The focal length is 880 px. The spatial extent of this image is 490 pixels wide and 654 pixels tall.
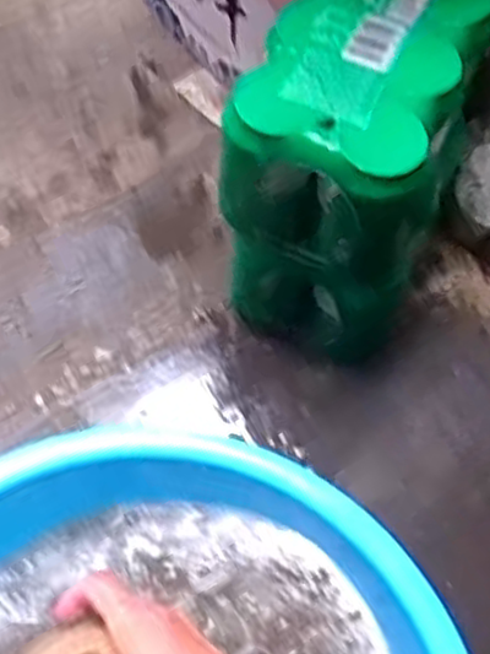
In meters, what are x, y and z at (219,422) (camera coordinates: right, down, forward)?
(-0.020, 0.074, 0.684)

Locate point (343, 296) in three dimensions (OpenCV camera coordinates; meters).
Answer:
(0.069, -0.022, 0.621)

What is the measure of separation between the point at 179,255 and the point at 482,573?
34.5 centimetres

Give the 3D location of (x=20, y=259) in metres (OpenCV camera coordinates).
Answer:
(-0.191, -0.057, 0.740)

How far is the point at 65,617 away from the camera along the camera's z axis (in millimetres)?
536

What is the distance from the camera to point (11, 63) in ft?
3.360

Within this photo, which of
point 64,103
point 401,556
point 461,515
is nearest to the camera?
point 401,556

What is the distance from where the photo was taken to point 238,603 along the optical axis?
548 millimetres

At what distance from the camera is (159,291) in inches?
28.69

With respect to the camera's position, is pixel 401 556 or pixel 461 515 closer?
pixel 401 556

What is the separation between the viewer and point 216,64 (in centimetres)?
96.9

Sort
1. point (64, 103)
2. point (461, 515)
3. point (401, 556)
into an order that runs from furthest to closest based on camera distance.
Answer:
point (64, 103) → point (461, 515) → point (401, 556)

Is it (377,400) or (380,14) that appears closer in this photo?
(380,14)

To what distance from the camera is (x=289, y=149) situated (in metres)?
0.518

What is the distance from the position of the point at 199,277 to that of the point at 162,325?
0.171ft

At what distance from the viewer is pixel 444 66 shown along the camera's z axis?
21.33 inches

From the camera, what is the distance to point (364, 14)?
0.561 meters

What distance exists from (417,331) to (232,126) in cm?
26.4

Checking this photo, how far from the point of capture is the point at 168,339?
2.329 feet

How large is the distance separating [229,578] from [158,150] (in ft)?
1.696

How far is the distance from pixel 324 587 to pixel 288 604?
24mm

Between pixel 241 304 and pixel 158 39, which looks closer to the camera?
pixel 241 304

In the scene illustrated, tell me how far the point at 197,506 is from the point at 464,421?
0.239m
